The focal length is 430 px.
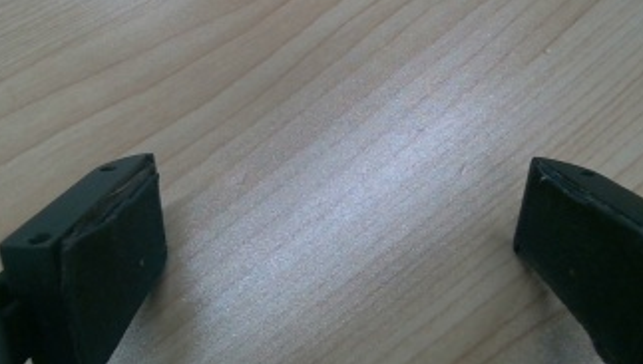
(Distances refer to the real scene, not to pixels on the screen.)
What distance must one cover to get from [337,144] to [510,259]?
51mm

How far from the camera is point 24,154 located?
109 millimetres

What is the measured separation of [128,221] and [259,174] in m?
0.039

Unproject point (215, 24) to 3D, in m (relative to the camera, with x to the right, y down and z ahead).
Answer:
(-0.032, -0.047, 0.129)

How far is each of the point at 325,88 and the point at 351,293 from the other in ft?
0.186

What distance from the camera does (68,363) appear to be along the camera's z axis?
6.3cm

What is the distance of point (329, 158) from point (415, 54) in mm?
43

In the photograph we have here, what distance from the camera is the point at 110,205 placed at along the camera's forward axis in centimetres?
7.3

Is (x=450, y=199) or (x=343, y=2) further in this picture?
(x=343, y=2)

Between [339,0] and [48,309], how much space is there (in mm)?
115

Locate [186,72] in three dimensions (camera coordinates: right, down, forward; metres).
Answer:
(-0.038, -0.031, 0.121)

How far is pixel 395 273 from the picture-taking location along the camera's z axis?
0.100 meters

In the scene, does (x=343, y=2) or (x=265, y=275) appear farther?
(x=343, y=2)

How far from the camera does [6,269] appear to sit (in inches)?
2.35

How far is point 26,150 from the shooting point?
0.109 meters

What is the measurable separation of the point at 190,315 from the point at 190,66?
0.069 meters

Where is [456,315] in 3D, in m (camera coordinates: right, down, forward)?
(0.030, 0.030, 0.096)

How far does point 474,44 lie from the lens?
0.427ft

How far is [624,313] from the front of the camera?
6.9 centimetres

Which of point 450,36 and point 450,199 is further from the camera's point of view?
point 450,36

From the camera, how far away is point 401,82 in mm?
123
